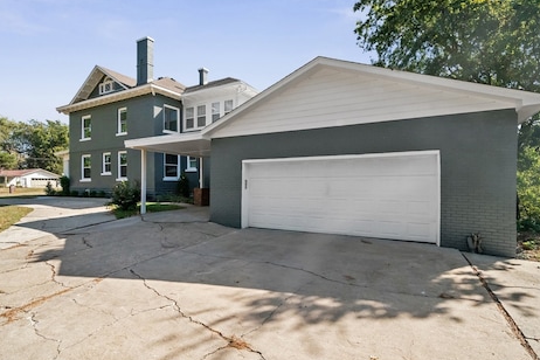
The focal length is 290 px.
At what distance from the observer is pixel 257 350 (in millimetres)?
2562

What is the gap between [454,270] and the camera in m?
4.40

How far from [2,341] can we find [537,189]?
16045 mm

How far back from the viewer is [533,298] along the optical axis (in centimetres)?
342

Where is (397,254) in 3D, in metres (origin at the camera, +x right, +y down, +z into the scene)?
(2.41, 1.38, 5.25)

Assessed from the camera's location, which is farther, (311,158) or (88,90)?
(88,90)

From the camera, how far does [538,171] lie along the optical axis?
37.7 ft

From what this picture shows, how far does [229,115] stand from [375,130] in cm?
411

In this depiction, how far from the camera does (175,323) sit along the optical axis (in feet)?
10.2

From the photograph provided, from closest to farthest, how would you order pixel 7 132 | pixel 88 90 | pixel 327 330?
1. pixel 327 330
2. pixel 88 90
3. pixel 7 132

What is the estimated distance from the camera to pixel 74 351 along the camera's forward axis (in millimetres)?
2762

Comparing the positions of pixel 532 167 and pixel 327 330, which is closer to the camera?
pixel 327 330

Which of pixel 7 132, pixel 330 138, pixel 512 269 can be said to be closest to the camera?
pixel 512 269

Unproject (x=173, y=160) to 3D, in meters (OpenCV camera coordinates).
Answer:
(-5.23, -1.10, 16.31)

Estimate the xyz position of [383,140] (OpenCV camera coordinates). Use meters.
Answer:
(2.59, -0.89, 6.28)

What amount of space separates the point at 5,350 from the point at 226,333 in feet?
6.63

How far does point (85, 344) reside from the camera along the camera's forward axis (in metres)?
2.86

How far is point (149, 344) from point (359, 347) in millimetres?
1908

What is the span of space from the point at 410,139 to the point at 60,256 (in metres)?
7.46

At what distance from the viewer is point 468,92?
17.3 feet

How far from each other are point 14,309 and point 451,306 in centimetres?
524

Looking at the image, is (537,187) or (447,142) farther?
(537,187)

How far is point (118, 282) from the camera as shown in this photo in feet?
14.6
